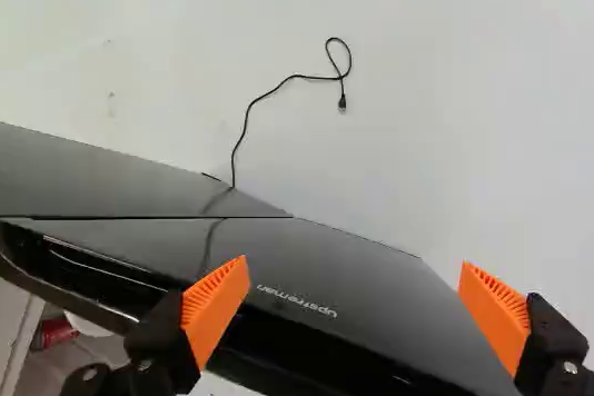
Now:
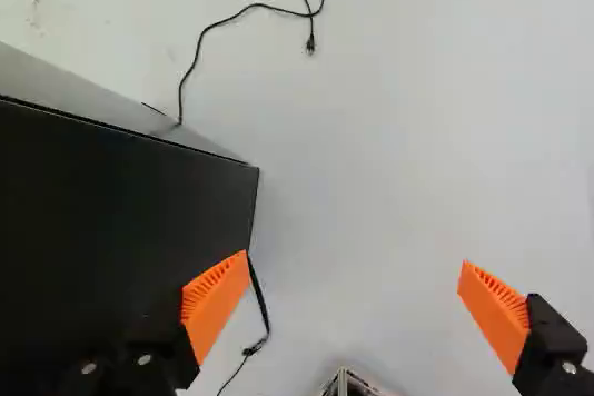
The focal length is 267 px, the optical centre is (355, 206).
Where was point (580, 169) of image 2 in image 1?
out of view
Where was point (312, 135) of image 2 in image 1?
[351, 183]
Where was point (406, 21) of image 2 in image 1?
[430, 68]
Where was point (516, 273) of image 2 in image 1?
[584, 306]
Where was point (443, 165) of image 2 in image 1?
[484, 198]
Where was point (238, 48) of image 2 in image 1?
[280, 115]
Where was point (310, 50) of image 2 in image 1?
[343, 108]
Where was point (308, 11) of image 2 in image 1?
[338, 75]
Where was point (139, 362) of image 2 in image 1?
on the gripper
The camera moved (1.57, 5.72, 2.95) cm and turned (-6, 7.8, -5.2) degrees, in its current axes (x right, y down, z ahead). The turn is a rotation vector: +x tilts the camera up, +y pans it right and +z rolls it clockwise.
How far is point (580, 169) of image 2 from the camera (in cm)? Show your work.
Same point in image 1: out of view, so can't triangulate
Depth by eye: about 101.0 cm
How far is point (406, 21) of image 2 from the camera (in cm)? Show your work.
Same point in image 1: (430, 68)
Lens distortion: small
Corrected for the turn = (430, 68) rotated by (6, -7.8, 5.2) degrees = (409, 42)
Disparity in y = 42 - 21 = 21 px
Pixels from centre = 42 - 206 = -164 px
Depth = (focal length * move down - pixels from centre * move ahead) / disparity = (267 * 5.72 - (-164) * 2.95) / 21 = (1527.24 - (-483.8)) / 21 = 2011.04 / 21 = 95.8 cm
